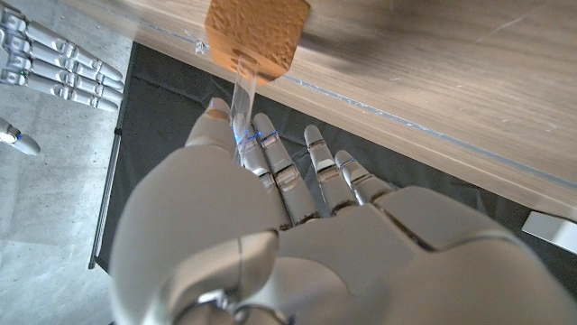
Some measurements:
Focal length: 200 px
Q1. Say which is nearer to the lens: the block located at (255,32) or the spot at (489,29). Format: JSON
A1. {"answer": "spot at (489,29)"}

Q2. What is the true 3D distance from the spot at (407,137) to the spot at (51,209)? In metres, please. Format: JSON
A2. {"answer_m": 1.193}

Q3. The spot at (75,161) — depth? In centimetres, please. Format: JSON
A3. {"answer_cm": 77.7}

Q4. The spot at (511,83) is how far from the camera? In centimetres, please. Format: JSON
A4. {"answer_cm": 11.0}

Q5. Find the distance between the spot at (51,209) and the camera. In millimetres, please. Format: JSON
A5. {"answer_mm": 771}

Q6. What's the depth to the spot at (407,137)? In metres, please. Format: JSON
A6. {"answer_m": 0.315}

